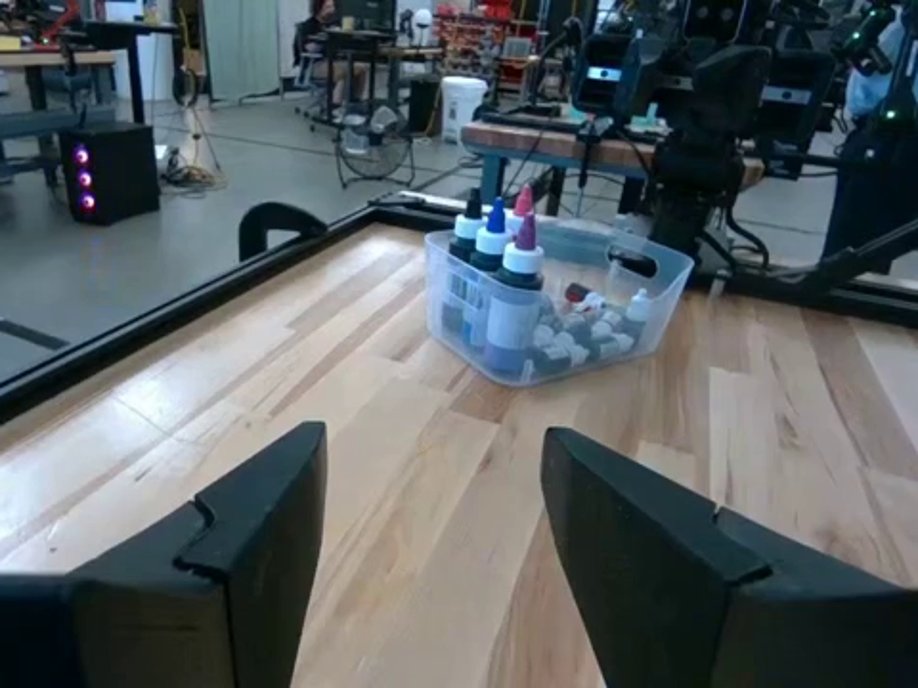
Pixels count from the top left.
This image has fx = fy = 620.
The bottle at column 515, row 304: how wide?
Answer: ~1.3 in
